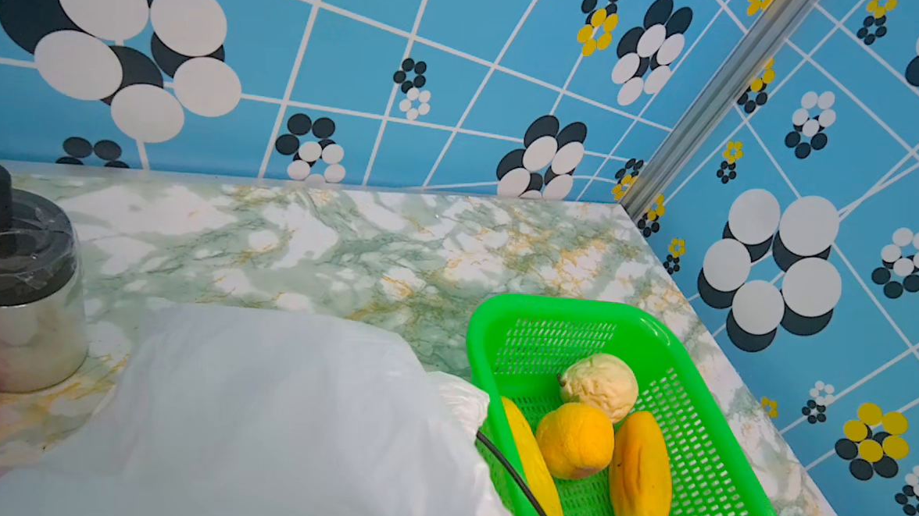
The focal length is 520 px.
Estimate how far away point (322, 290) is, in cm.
49.9
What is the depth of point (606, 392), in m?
0.513
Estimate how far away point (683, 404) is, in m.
0.539
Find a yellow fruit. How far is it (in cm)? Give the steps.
Position in the image: (638, 470)
Edges: (609, 477), (670, 477)
Apparent span = 670 − 609 = 61 px
Physical span ≈ 5.6 cm
Distance = focal length × physical span / apparent span = 520 × 5.6 / 61 = 47.7 cm
